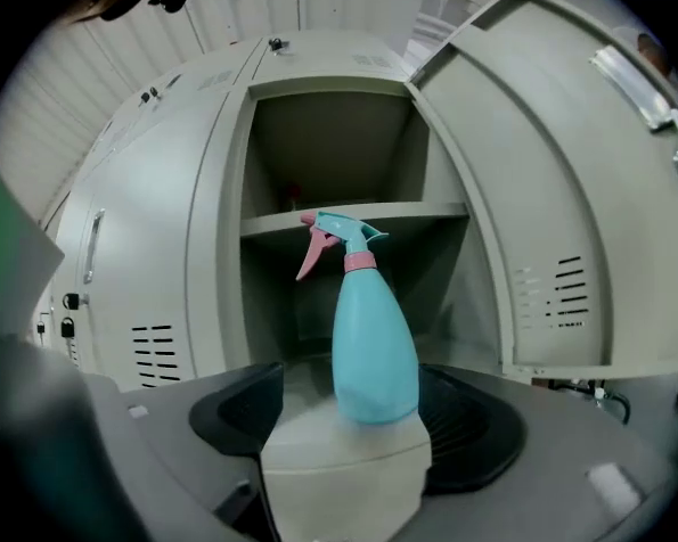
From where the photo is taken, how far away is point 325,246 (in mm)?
160

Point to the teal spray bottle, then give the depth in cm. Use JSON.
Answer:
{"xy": [373, 348], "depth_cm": 12.3}

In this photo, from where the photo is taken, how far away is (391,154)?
1.198 ft

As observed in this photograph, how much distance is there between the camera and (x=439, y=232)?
0.27 m

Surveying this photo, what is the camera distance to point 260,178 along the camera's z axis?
0.30m

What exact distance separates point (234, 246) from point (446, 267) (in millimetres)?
300

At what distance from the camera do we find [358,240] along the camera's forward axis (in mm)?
162

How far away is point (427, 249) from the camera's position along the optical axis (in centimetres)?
31.1

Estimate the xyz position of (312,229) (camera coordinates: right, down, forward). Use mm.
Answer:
(-26, -40, 165)

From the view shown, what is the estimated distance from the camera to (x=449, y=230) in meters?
0.24

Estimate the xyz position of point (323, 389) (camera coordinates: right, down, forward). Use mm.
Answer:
(-20, 139, 177)

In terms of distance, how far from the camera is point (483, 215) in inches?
5.26

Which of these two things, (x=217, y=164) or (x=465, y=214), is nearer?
(x=217, y=164)

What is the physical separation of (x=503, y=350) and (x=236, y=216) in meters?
0.28

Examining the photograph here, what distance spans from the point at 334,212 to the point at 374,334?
13.3 cm

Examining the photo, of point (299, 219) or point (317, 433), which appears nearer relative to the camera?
point (317, 433)

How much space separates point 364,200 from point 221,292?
1.716 feet

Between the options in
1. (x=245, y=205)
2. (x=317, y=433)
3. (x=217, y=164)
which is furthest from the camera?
(x=245, y=205)
